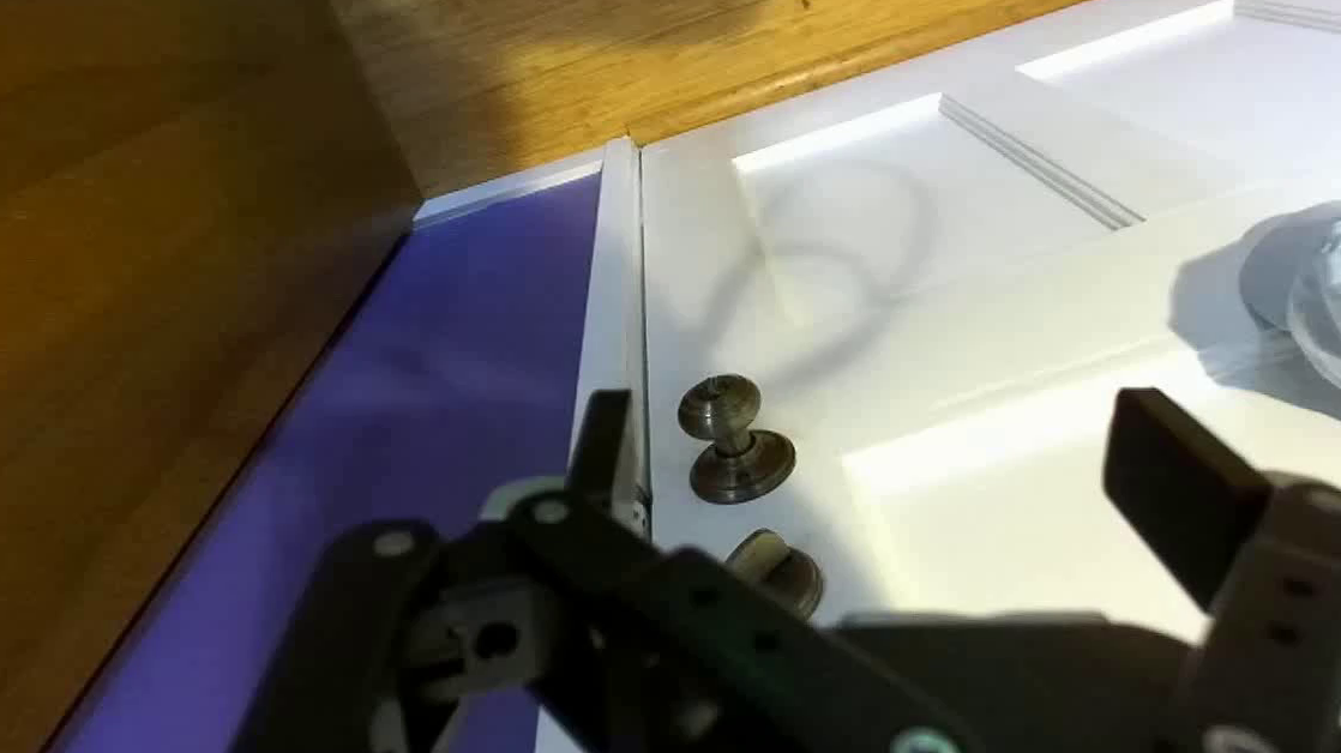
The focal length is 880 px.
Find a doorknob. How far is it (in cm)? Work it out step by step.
Position in the image: (743, 464)
Edge pixels: (693, 386), (760, 496)
Size in the image = √((760 − 693)² + (496 − 386)²) = 129 px
Real size ≈ 7.8 cm
Depth = focal length × real size / size in the image = 880 × 7.8 / 129 = 53.2 cm
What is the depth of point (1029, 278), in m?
0.669
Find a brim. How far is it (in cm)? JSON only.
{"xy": [1287, 236], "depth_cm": 57.2}
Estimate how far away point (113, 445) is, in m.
0.626
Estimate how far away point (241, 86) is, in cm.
93.7
